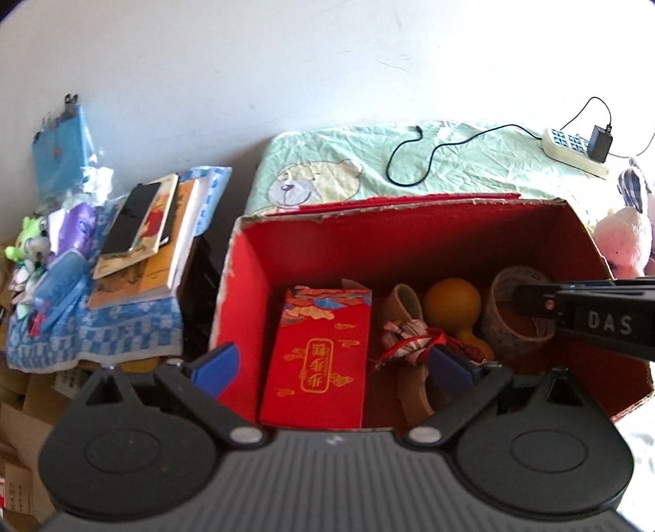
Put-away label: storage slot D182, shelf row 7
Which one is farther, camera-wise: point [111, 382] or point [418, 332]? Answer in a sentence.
Point [418, 332] is deeper.
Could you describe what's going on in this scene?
A dark gripper is positioned in front of an open box with a red interior, which holds a red packet with gold characters, a gourd and some rolled or tube-like items. Behind it, a power strip with a black adapter and cable rests on a pale green cloth with a cartoon bear. To the left, books and a phone are stacked on a blue checked cloth beside some soft toys, against a plain white wall.
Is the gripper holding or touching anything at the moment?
The gripper doesn't appear to be holding anything.
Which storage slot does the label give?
The label gives storage slot D182.
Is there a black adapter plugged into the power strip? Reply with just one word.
Yes
